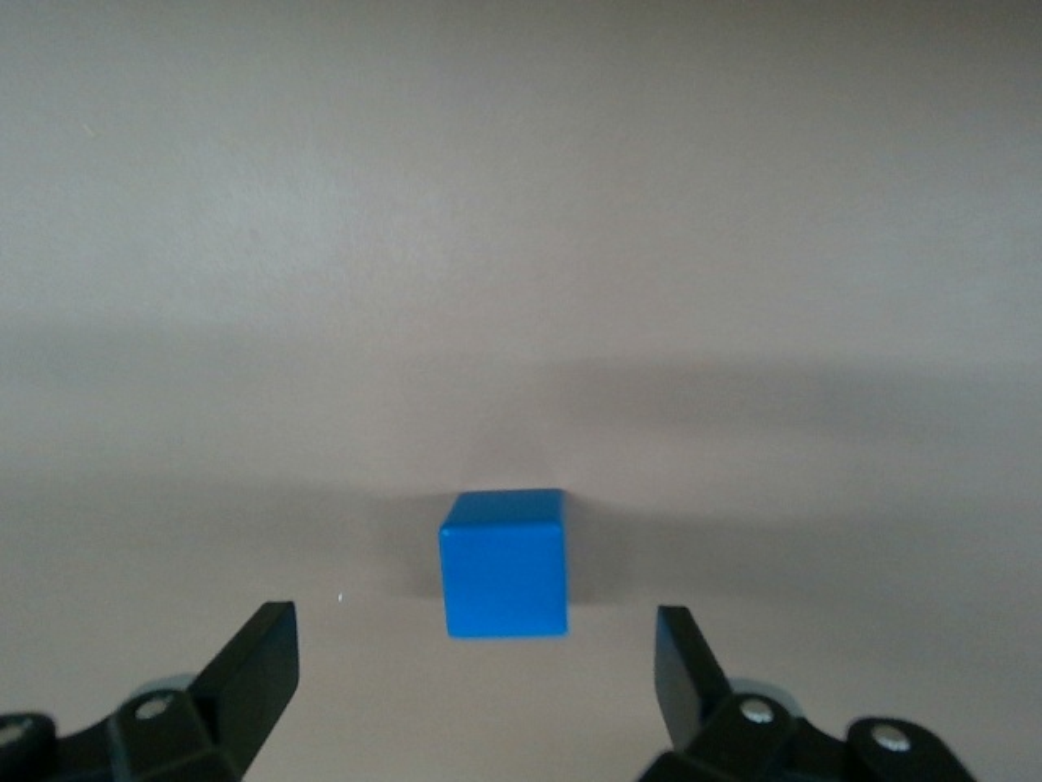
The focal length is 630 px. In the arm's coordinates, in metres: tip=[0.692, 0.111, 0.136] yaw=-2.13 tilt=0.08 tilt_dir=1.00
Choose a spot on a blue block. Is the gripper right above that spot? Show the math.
Blue block: pixel (505, 569)
Going straight down, the gripper lands at: (516, 504)
Gap right in the picture ~ -0.004 m
Gap up in the picture ~ -0.022 m
Picture right, in the arm's axes = (cos(yaw), sin(yaw)) = (cos(-2.13), sin(-2.13)) = (-0.531, -0.848)
Picture up, in the arm's axes = (-sin(yaw), cos(yaw)) = (0.848, -0.531)
Move = gap right * picture right + gap up * picture up = -0.004 * (-0.531, -0.848) + (-0.022) * (0.848, -0.531) = (-0.017, 0.015) m
New position = tip + move = (0.692, 0.111) + (-0.017, 0.015) = (0.675, 0.126) m
Length of the move = sqrt((-0.017)**2 + 0.015**2) = 0.023 m
Lined up (within 0.02 m)? 0.023 >= 0.02, so no
